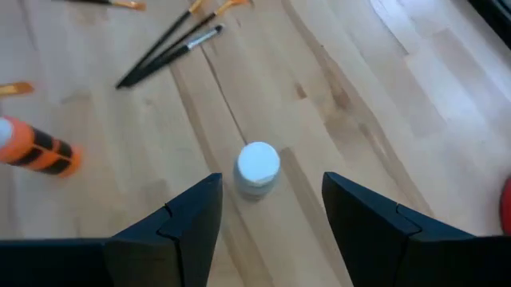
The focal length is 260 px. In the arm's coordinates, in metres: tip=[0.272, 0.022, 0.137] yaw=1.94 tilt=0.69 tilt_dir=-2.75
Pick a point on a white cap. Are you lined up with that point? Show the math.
White cap: at (258, 159)
Going straight down, the gripper lands at: (267, 211)
Offset right in the image ≈ -0.008 m
Offset up in the image ≈ 0.026 m
Image right, in the arm's axes = (cos(yaw), sin(yaw)) = (cos(1.94), sin(1.94)) = (-0.361, 0.933)
Image up, in the arm's axes = (-sin(yaw), cos(yaw)) = (-0.933, -0.361)
Move = offset right * image right + offset up * image up = -0.008 * (-0.361, 0.933) + 0.026 * (-0.933, -0.361) = (-0.021, -0.017) m
Target = tip + move = (0.272, 0.022) + (-0.021, -0.017) = (0.251, 0.005) m
Length of the move = sqrt((-0.021)^2 + (-0.017)^2) = 0.027 m
Lined up (within 0.02 m)? 0.027 >= 0.02, so no
